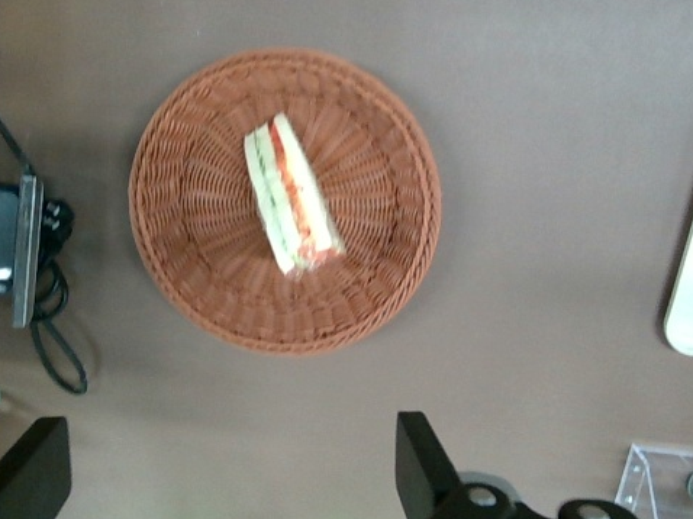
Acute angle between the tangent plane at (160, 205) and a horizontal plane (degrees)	57
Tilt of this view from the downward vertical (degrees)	18
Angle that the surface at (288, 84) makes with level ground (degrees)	51
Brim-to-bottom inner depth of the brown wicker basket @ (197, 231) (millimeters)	46
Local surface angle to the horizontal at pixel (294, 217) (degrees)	39
